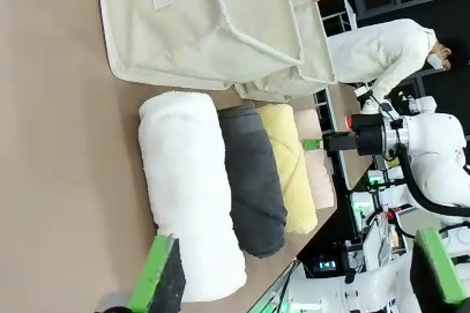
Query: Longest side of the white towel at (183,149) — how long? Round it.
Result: 0.20 m
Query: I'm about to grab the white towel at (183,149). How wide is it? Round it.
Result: 0.08 m
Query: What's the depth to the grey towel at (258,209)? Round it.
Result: 0.54 m
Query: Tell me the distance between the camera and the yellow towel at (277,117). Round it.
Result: 0.70 m
